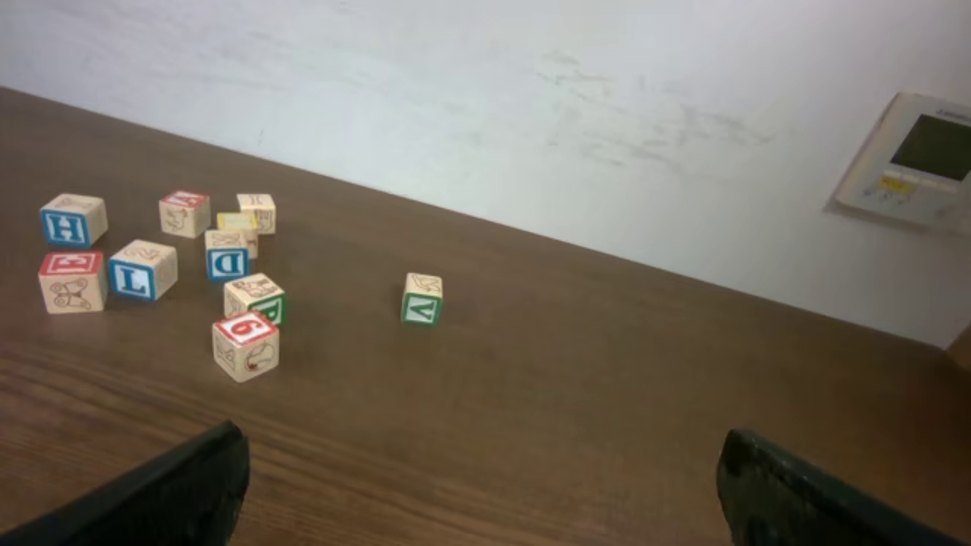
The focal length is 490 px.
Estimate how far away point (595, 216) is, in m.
0.610
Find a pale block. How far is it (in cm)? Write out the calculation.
Location: (245, 334)
Edges: (214, 356), (277, 336)
Size in pixels = sqrt((277 - 214)^2 + (356 - 336)^2) = 66 px
True size ≈ 4.3 cm
Depth = focal length * true size / size in pixels = 490 * 4.3 / 66 = 31.9 cm
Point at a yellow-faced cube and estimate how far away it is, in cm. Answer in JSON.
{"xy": [231, 220], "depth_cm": 42.0}
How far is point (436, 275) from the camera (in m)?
0.484
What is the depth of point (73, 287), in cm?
32.1
